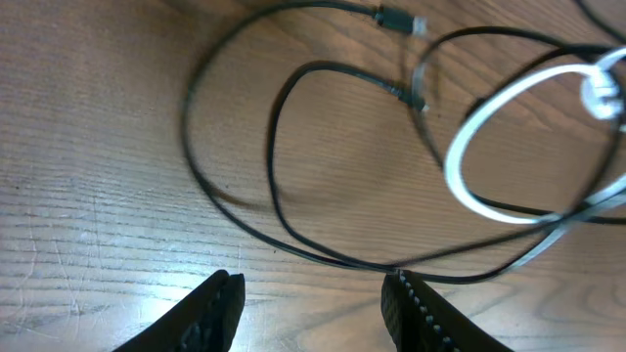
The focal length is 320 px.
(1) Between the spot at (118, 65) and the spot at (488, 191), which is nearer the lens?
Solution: the spot at (118, 65)
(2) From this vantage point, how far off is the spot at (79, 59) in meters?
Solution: around 0.169 m
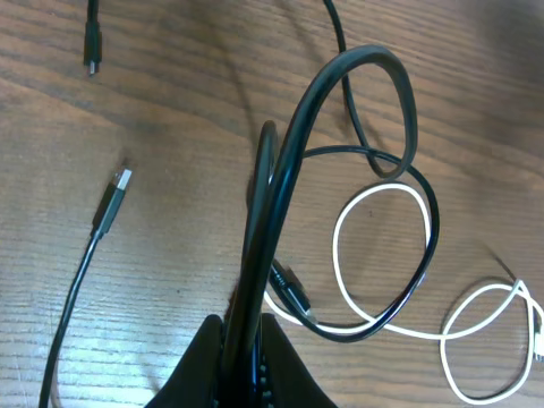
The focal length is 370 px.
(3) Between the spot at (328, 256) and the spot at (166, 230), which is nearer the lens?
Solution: the spot at (166, 230)
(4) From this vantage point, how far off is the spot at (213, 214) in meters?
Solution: around 0.240 m
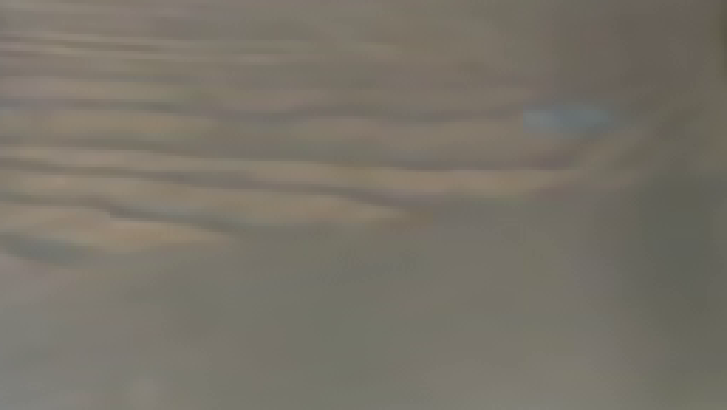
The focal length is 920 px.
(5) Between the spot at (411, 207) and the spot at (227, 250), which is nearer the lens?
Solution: the spot at (227, 250)
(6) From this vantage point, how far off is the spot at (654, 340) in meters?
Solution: around 0.567 m
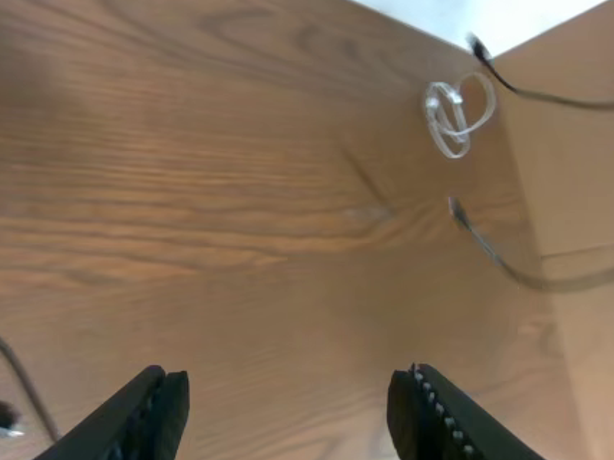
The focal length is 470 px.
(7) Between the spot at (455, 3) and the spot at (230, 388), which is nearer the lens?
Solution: the spot at (230, 388)
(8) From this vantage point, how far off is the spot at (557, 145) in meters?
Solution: around 0.877 m
